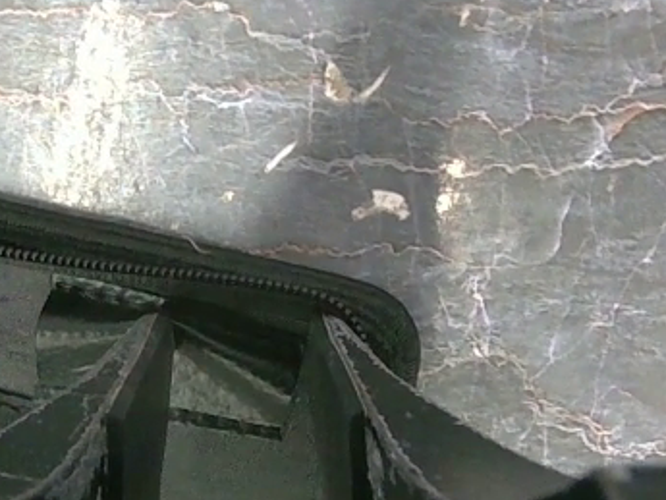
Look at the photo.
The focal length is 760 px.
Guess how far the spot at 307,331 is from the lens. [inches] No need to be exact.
6in
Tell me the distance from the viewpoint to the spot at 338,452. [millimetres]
111mm
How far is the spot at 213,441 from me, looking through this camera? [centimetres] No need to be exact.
16cm
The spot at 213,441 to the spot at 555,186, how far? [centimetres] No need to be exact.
9cm
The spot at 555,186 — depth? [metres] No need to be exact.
0.15m
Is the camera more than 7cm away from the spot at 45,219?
yes
